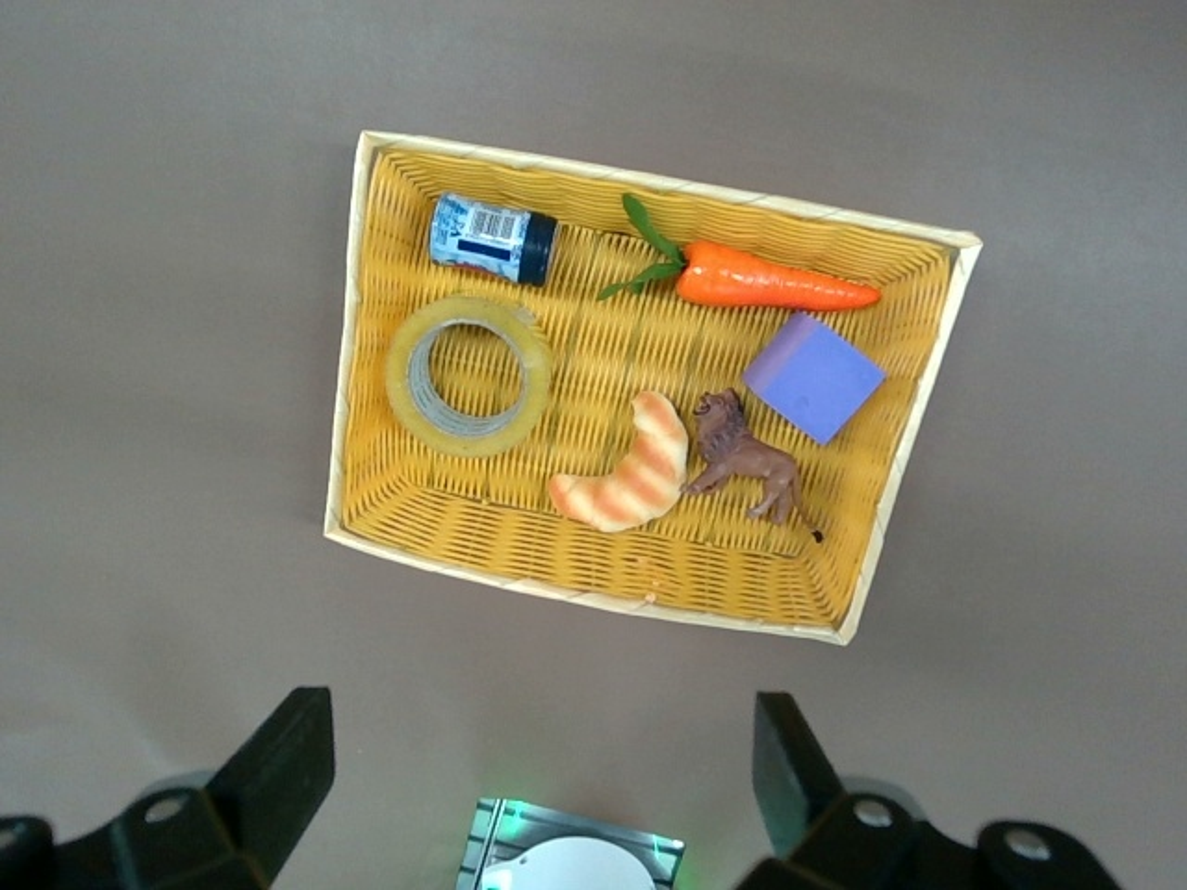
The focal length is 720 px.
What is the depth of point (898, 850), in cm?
9.7
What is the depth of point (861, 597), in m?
0.497
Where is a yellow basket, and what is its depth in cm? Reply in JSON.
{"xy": [468, 518], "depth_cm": 54.7}
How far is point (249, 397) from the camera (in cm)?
55.1
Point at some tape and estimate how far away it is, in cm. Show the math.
Position in the image: (459, 434)
Edge pixels: (386, 367), (548, 385)
Size in the image = √((548 - 386)² + (385 - 367)²) = 163 px
Real size ≈ 10.9 cm
Distance from the camera = focal length · real size / size in the image = 720 · 10.9 / 163 = 48.1 cm
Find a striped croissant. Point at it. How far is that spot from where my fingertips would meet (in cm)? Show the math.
Where the fingertips would meet: at (550, 709), depth ≈ 16.4 cm
Striped croissant: at (616, 501), depth ≈ 51.8 cm
Forward = object depth - fingertip depth = 51.8 - 16.4 = 35.4 cm
Right of the fingertips ≈ 2.4 cm
Down from the fingertips ≈ -2.1 cm
Distance = √(forward² + right² + down²) = √(35.4² + 2.4² + (-2.1)²) = 35.5 cm
